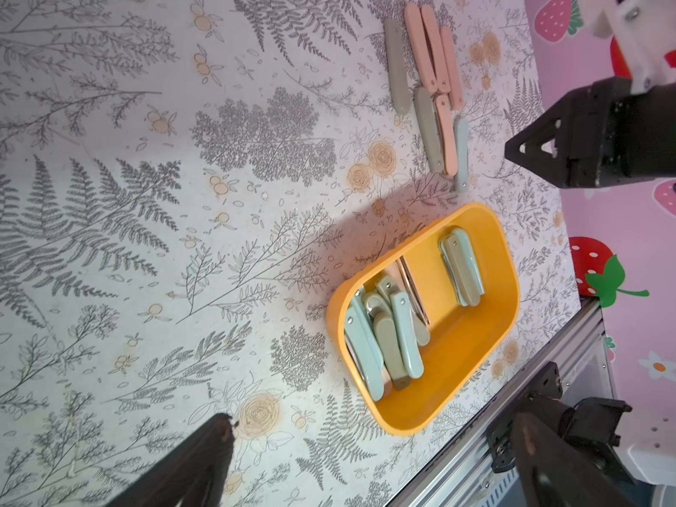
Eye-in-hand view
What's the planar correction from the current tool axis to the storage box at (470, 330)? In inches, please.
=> right: 4.8 in, down: 6.2 in
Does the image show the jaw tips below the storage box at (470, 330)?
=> yes
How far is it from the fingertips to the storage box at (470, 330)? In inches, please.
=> 12.2 in
